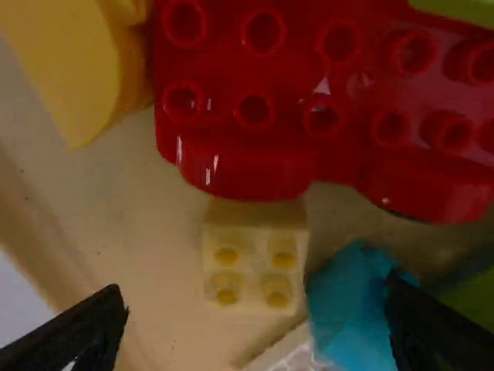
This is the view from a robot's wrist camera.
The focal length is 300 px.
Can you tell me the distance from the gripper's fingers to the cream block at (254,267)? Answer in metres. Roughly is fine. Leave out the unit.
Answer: 0.01
